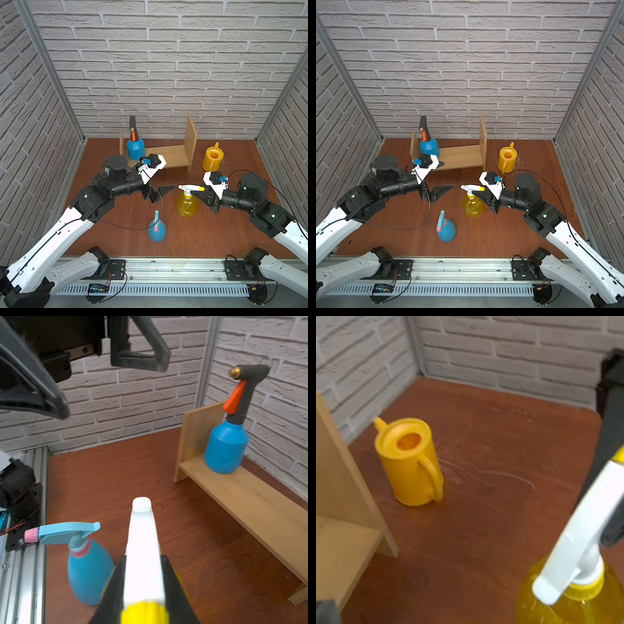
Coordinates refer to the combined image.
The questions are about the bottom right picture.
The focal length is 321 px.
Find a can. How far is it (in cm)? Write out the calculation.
Location: (409, 464)
Edge pixels: (398, 419), (420, 505)
Span in pixels = sqrt((420 - 398)^2 + (505 - 419)^2) = 89 px
Actual span ≈ 14.8 cm
Depth = focal length * actual span / span in pixels = 321 * 14.8 / 89 = 53.4 cm
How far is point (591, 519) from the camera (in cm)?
15.9
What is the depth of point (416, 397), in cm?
81.8
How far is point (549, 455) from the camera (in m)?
0.64
